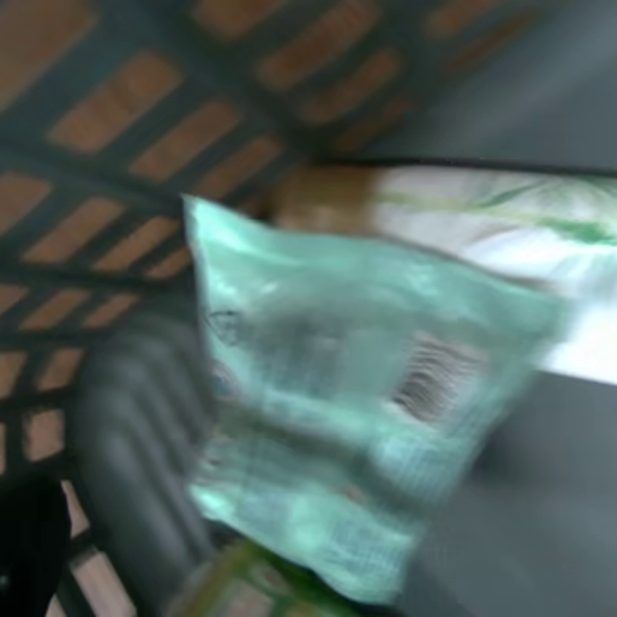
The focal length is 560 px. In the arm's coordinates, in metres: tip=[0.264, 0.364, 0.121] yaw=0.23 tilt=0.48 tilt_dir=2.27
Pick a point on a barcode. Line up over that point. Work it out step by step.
Barcode: pixel (444, 365)
Spot straight below the gripper: (392, 431)
Error right in the picture ≈ 0.014 m
Error up in the picture ≈ 0.018 m
Picture right, in the arm's axes = (cos(yaw), sin(yaw)) = (cos(0.23), sin(0.23)) = (0.974, 0.228)
Picture up, in the arm's axes = (-sin(yaw), cos(yaw)) = (-0.228, 0.974)
Move = error right · picture right + error up · picture up = 0.014 · (0.974, 0.228) + 0.018 · (-0.228, 0.974) = (0.010, 0.021) m
Target = tip + move = (0.264, 0.364) + (0.010, 0.021) = (0.274, 0.385) m
Distance to move = √(0.010² + 0.021²) = 0.023 m
Lined up already (within 0.02 m)? 0.023 ≥ 0.02, so no
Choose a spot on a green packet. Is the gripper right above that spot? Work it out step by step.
Green packet: pixel (376, 343)
Spot straight below the gripper: (392, 431)
Error right in the picture ≈ -0.004 m
Error up in the picture ≈ 0.023 m
Picture right, in the arm's axes = (cos(yaw), sin(yaw)) = (cos(0.23), sin(0.23)) = (0.974, 0.228)
Picture up, in the arm's axes = (-sin(yaw), cos(yaw)) = (-0.228, 0.974)
Move = error right · picture right + error up · picture up = -0.004 · (0.974, 0.228) + 0.023 · (-0.228, 0.974) = (-0.009, 0.021) m
Target = tip + move = (0.264, 0.364) + (-0.009, 0.021) = (0.255, 0.385) m
Distance to move = √((-0.009)² + 0.021²) = 0.023 m
Lined up (within 0.02 m)? 0.023 ≥ 0.02, so no
